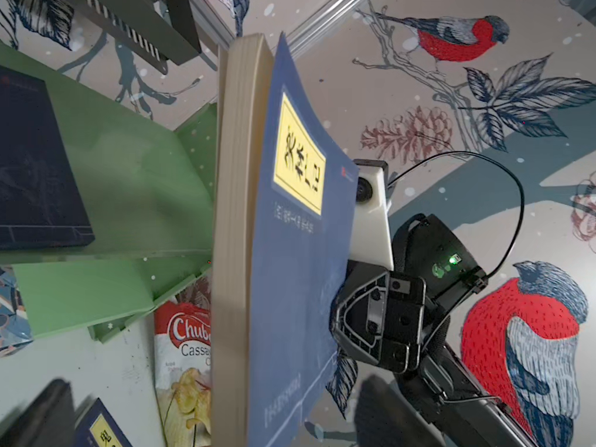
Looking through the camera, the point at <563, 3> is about 78.8 centimeters away.
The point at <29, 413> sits 7.5 centimeters from the camera.
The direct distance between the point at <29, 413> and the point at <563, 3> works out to 97.4 centimeters.
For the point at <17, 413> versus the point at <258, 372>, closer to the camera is the point at <258, 372>.
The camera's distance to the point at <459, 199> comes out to 81.8 centimeters.
